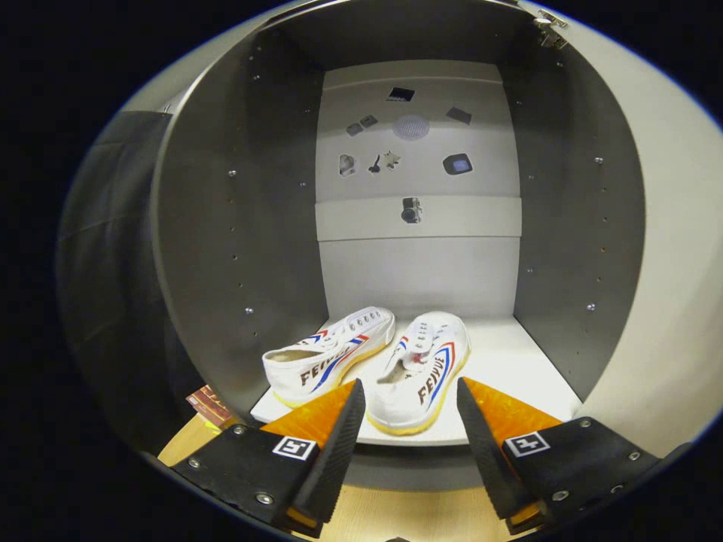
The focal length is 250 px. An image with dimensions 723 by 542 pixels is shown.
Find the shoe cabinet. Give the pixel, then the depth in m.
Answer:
(239, 226), 0.235 m

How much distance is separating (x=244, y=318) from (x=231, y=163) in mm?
183

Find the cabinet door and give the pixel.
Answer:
(684, 285)

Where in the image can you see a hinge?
(550, 30)

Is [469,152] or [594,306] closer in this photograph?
[594,306]

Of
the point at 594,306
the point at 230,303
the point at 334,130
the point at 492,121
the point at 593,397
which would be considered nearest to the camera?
the point at 593,397

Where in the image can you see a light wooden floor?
[405,516]

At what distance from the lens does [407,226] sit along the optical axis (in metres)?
0.381

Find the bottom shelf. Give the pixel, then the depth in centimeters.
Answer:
(526, 369), 22.0 centimeters

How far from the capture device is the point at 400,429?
0.164 m

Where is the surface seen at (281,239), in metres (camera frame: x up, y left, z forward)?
(0.047, 0.108, 0.316)

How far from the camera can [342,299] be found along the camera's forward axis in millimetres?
443

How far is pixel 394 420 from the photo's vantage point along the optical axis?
0.544ft

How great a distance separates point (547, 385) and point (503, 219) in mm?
287

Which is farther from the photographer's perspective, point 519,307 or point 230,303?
point 519,307

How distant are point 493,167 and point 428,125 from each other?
13.9cm

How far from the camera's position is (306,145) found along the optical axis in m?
0.358

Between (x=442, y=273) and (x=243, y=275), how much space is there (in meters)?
0.294

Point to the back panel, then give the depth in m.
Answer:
(416, 151), 0.354 m

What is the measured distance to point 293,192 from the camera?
33.8cm

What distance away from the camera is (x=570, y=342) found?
181 mm

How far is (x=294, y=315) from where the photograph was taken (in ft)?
1.119

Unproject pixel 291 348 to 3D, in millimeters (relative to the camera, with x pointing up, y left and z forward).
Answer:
(-97, 82, 257)
